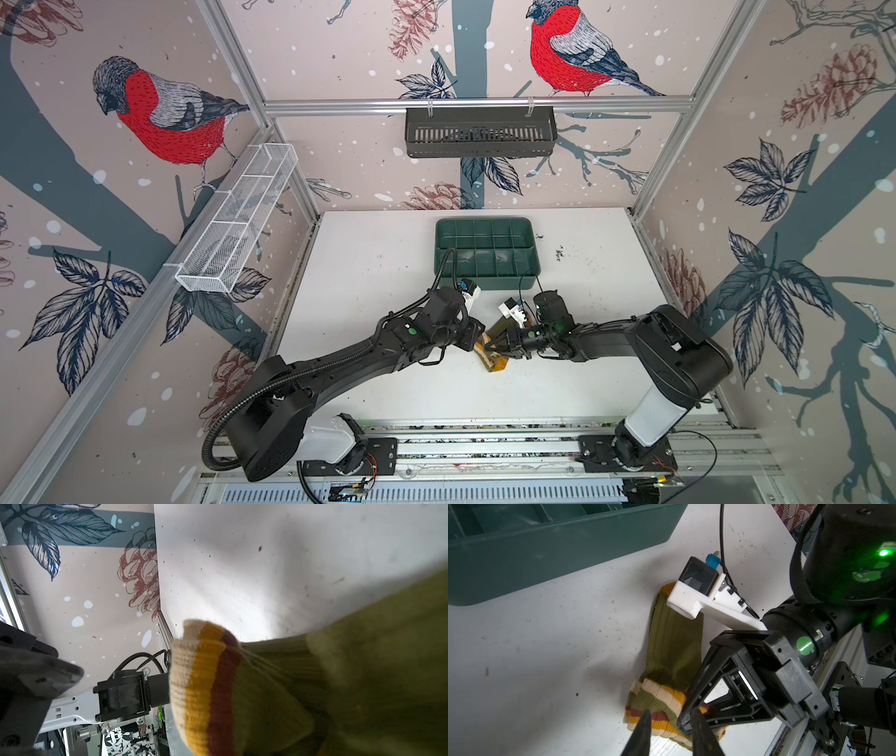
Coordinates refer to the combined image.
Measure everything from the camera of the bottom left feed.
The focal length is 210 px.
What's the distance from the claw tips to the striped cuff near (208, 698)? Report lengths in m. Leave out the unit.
0.037

